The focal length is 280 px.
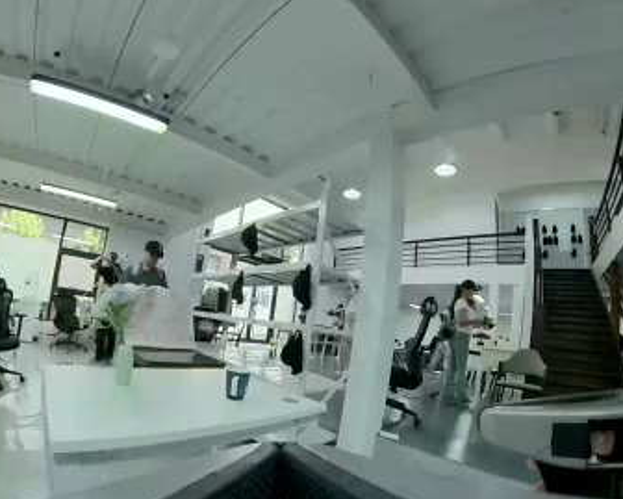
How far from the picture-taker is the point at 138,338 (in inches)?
93.22

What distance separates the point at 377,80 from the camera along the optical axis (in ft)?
8.051

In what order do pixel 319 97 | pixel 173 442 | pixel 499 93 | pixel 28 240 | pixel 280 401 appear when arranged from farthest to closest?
pixel 28 240 → pixel 319 97 → pixel 499 93 → pixel 280 401 → pixel 173 442

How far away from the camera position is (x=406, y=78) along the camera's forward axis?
222.1cm

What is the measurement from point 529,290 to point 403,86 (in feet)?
9.497

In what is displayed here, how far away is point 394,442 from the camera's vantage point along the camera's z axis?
1.950m

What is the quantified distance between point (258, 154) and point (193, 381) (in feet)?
11.235

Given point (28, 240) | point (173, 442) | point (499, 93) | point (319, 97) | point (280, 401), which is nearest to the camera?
point (173, 442)

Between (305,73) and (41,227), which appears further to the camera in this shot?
(41,227)

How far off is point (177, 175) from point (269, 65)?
2.921 metres

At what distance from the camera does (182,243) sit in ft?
19.321

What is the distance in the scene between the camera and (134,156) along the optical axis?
394.1cm

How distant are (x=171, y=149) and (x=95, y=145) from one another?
1.257 metres

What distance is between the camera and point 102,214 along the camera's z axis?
5257mm

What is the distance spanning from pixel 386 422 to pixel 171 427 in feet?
8.291

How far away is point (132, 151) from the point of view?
3802 mm

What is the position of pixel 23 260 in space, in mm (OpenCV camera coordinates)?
(-5952, -84, 4177)

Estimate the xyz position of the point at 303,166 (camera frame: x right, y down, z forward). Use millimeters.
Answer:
(-95, -1055, 3571)

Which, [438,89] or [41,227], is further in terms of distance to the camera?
[41,227]

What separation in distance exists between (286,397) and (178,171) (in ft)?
14.700

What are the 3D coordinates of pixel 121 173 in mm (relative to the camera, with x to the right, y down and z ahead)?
(-3367, -1515, 4474)

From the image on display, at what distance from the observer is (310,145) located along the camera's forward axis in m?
3.543
